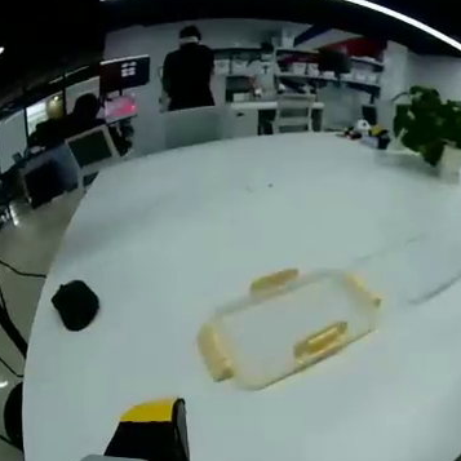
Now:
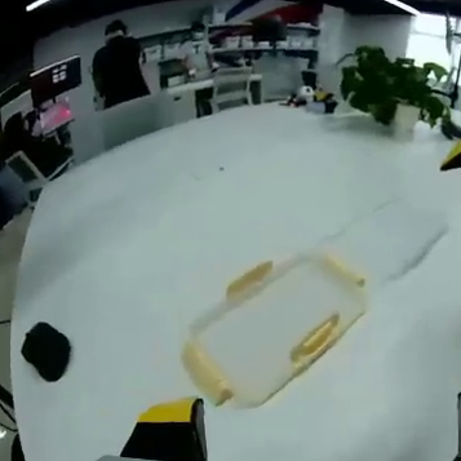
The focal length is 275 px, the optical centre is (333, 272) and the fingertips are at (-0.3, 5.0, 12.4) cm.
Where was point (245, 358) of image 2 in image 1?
[255, 347]
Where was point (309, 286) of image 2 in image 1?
[326, 297]
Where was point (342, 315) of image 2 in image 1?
[351, 326]
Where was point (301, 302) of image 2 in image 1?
[317, 309]
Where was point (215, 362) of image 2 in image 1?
[227, 344]
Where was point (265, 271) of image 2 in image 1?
[289, 277]
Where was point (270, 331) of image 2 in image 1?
[283, 328]
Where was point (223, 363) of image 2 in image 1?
[233, 347]
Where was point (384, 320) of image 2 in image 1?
[392, 338]
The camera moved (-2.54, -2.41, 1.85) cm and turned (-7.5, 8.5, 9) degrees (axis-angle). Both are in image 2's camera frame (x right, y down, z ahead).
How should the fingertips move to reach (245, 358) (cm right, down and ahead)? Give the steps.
In image 1: (255, 347)
Lens distortion: small
Without the rotation = (255, 347) rotated by (7.5, -8.5, -9) degrees = (222, 327)
Disparity in y = 327 - 358 = -31 px
Pixels from centre = 327 - 272 = 55 px
Depth = (focal length * move down - pixels from centre * move ahead) / disparity = (275 * (-2.41) - 55 * 1.85) / (-31) = (-662.75 - 101.75) / (-31) = -764.5 / (-31) = 24.7 cm
Right of the camera ≈ -8.5 cm
Down from the camera ≈ 8.3 cm
From the fingertips = (right, down, depth) - fingertips = (-8.5, 8.3, 24.7) - (-0.3, 5.0, 12.4) = (-8.2, 3.3, 12.3) cm
Between the fingers? no
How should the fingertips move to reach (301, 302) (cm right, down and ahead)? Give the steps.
In image 1: (317, 309)
Lens distortion: small
Without the rotation = (317, 309) rotated by (7.5, -8.5, -9) degrees = (279, 278)
Disparity in y = 278 - 302 = -24 px
Pixels from centre = 278 - 272 = 6 px
Depth = (focal length * move down - pixels from centre * move ahead) / disparity = (275 * (-2.41) - 6 * 1.85) / (-24) = (-662.75 - 11.1) / (-24) = -673.85 / (-24) = 28.1 cm
Right of the camera = (x - centre x) * depth / focal length = (301 - 333) * 28.1 / 275 = -3.3 cm
Down from the camera = (y - centre y) * depth / focal length = (302 - 272) * 28.1 / 275 = 3.1 cm
From the fingertips = (right, down, depth) - fingertips = (-3.3, 3.1, 28.1) - (-0.3, 5.0, 12.4) = (-3.0, -1.9, 15.7) cm
Between the fingers? no
